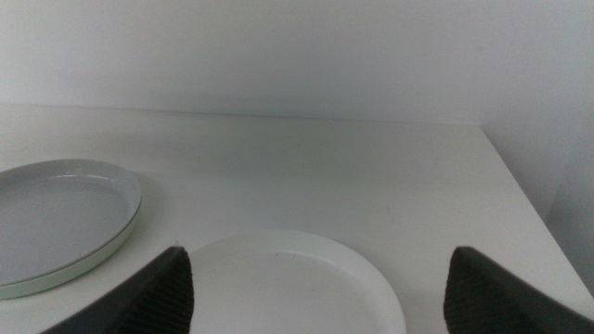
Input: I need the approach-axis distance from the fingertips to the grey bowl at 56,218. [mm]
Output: 258mm.
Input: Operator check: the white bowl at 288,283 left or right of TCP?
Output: Left.
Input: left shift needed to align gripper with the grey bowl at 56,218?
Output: Yes.
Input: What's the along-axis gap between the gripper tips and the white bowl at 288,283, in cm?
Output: 18.3cm.
